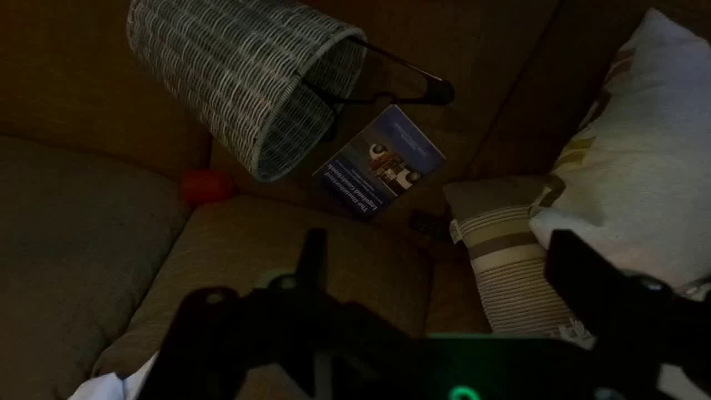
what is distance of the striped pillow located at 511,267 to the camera 70.7cm
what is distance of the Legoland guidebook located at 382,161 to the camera 82.6cm
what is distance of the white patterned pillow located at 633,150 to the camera 55.4cm
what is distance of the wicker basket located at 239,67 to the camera 55.3cm
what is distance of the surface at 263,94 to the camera 54.1cm
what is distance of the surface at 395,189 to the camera 85.2cm
